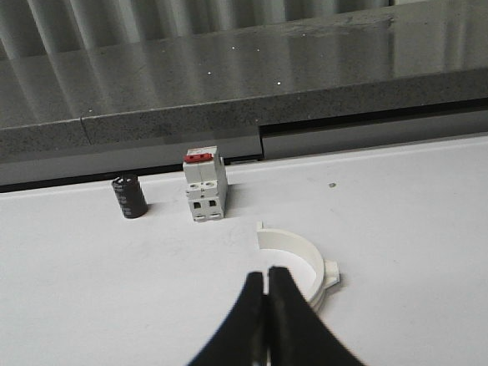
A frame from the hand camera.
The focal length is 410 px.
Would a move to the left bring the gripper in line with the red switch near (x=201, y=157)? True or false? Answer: true
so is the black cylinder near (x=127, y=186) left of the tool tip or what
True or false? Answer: true
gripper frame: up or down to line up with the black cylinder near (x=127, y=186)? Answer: down
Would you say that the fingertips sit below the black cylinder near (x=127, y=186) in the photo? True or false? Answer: true
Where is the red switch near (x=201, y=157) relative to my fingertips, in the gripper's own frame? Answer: 7.5 cm to the left / 5.6 cm down / 34.1 cm forward
